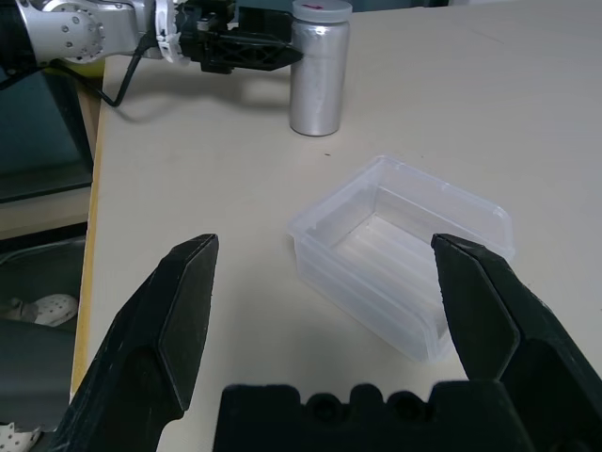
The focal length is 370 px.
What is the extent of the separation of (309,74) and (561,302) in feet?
0.874

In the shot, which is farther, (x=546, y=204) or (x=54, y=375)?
(x=54, y=375)

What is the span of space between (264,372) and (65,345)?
34.5cm

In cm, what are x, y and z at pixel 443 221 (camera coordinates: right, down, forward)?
(10.2, -0.2, 25.3)

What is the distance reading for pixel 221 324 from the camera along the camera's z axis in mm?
203

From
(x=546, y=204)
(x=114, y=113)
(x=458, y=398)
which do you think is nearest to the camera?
(x=458, y=398)

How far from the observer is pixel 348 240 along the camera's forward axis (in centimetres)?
25.0

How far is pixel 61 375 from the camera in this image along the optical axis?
40.0 centimetres

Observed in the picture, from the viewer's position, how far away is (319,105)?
357 mm

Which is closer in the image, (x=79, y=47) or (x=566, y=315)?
(x=566, y=315)

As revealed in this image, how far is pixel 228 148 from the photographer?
1.141 ft

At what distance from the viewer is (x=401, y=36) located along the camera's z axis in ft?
2.107

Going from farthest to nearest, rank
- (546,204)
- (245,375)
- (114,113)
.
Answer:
(114,113) → (546,204) → (245,375)

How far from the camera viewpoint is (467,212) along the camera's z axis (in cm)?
25.3

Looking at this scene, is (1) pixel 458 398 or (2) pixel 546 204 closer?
(1) pixel 458 398

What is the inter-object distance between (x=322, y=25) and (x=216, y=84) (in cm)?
19.7

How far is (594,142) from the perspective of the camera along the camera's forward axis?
1.172ft

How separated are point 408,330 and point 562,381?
11.9 centimetres

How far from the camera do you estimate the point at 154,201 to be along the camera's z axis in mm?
283

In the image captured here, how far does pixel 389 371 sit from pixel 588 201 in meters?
0.229

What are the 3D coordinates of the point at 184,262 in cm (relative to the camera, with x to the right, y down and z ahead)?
(-2.8, 1.0, 9.6)

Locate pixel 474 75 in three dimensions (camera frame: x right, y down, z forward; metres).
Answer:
(0.242, -0.200, 0.494)

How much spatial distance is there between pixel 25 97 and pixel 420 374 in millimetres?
1388
